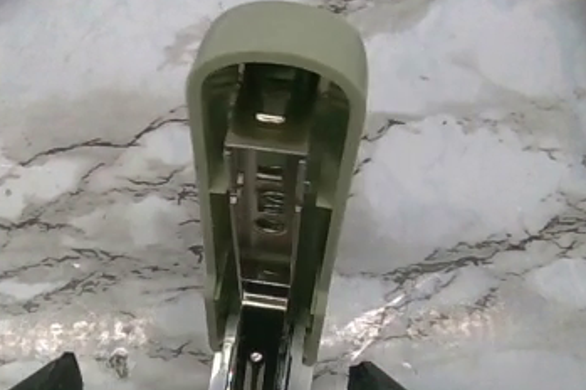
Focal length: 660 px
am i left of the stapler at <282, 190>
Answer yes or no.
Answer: Yes
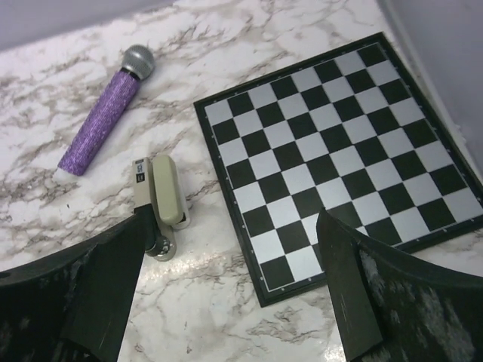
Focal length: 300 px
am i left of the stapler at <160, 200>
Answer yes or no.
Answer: No
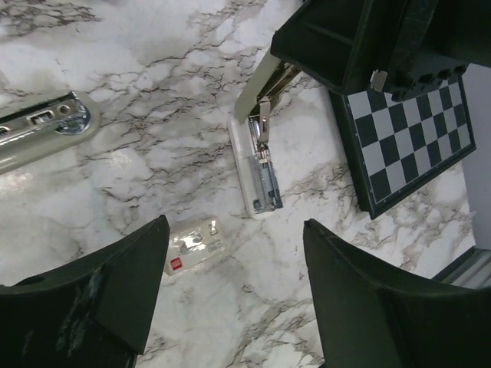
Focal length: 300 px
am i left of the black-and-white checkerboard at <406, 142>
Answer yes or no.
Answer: Yes
